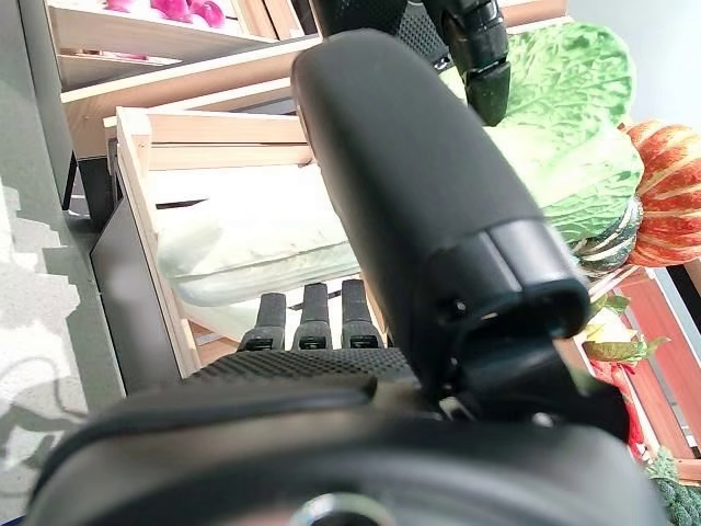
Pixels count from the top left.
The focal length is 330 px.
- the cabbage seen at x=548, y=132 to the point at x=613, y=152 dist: 3.8 centimeters
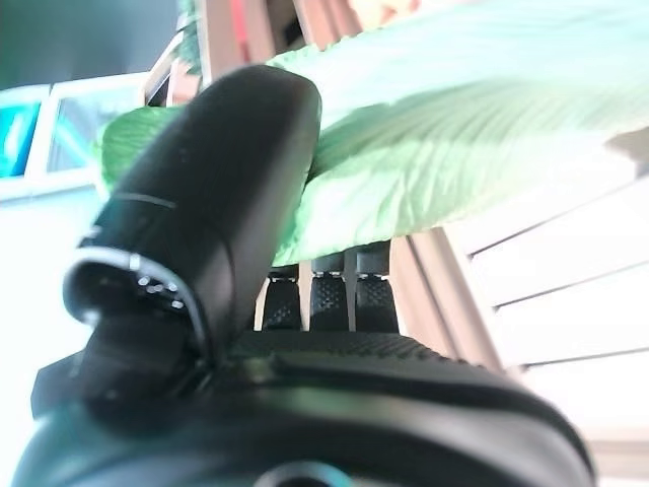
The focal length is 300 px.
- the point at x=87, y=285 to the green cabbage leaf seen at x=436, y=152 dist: 11.4 centimeters
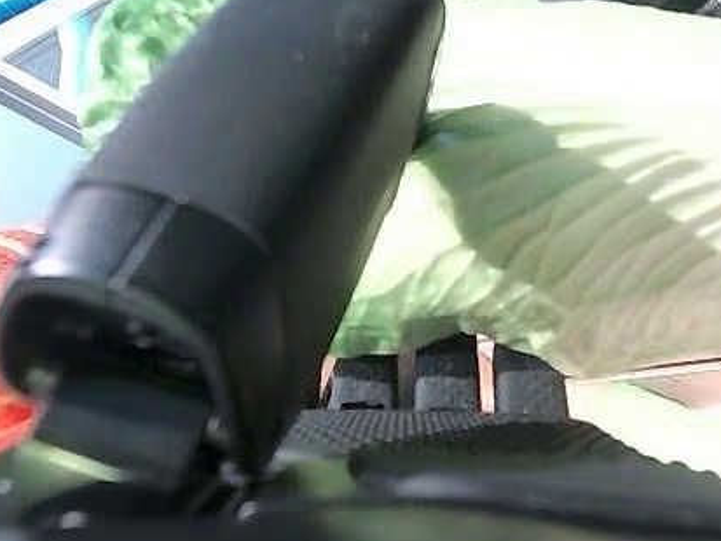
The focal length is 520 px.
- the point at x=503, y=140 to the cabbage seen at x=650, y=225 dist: 3.5 centimeters
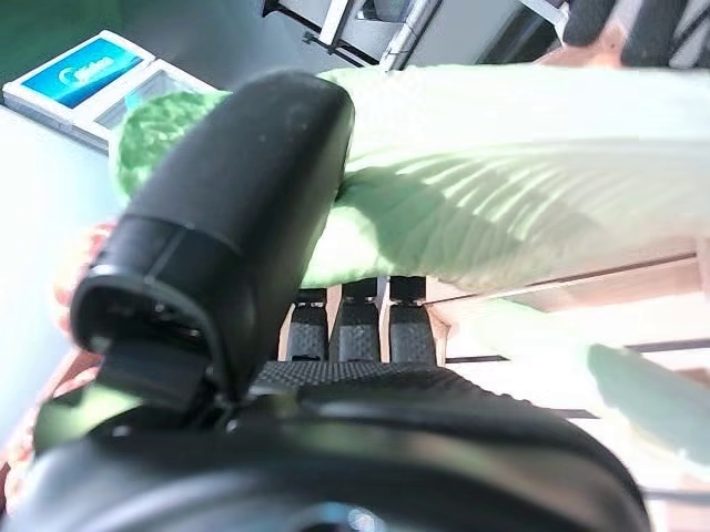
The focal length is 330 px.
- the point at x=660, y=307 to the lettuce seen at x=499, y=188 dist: 44.5 centimeters
